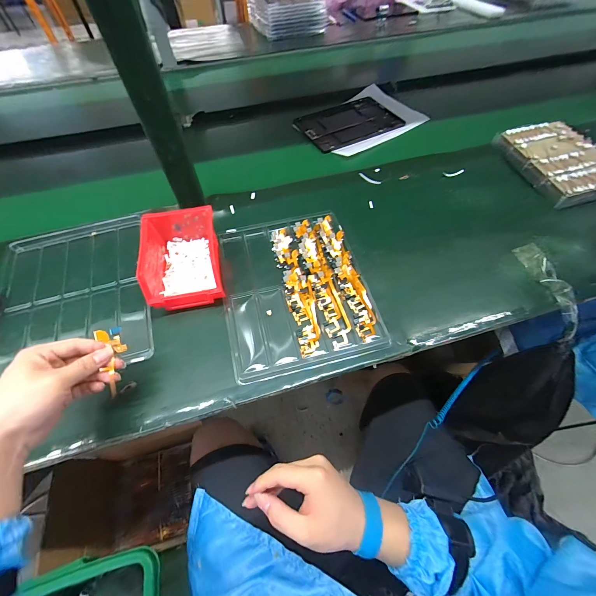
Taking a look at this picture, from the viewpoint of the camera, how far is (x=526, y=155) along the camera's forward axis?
0.607m

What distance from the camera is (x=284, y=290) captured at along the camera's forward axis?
44.5 cm

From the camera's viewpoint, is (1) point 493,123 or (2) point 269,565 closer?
(2) point 269,565

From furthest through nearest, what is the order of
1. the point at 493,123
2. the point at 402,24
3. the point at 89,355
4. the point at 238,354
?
the point at 402,24, the point at 493,123, the point at 238,354, the point at 89,355

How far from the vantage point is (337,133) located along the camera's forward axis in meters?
0.699

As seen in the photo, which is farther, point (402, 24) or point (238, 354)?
point (402, 24)

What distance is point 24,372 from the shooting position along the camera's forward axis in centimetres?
28.1

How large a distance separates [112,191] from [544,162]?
0.944m

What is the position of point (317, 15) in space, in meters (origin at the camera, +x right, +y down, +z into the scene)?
(0.077, -1.104, 1.119)

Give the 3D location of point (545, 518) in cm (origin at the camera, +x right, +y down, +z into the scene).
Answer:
(70.1, 62.5, 81.1)

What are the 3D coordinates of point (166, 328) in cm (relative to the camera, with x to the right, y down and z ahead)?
(-19.6, 4.6, 42.6)

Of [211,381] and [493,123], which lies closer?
[211,381]

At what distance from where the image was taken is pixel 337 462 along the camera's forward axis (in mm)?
984

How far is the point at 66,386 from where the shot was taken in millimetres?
288

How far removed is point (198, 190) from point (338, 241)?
0.852 feet

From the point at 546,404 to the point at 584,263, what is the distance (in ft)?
1.224

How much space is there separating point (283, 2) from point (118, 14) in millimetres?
1044

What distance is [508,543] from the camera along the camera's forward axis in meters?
0.298

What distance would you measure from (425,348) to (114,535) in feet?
3.142

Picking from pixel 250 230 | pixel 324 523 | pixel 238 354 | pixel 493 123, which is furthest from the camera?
pixel 493 123

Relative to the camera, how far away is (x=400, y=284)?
0.602m

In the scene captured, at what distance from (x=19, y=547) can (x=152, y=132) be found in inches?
18.53

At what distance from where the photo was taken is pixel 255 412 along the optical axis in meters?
1.072
